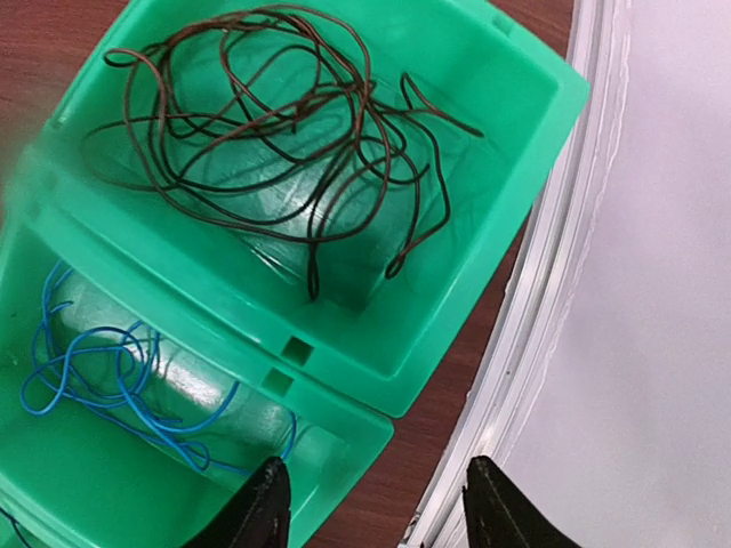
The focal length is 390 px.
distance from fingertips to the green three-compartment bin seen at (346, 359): 3.4 centimetres
